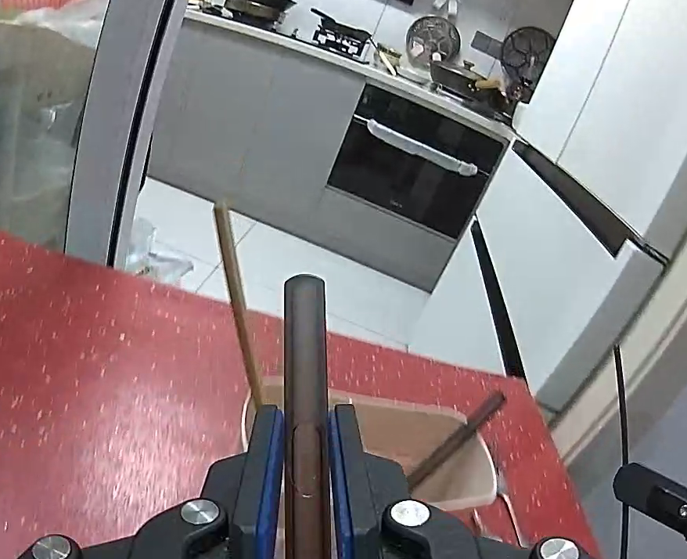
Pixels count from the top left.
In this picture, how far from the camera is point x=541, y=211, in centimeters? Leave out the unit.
93.5

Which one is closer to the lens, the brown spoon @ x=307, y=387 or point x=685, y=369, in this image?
brown spoon @ x=307, y=387

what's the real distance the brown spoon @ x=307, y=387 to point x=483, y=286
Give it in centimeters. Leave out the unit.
106.6

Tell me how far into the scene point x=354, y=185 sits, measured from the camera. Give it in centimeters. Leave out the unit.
196.4

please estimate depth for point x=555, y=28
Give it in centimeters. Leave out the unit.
199.1

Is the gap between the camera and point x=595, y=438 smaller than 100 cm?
Yes.

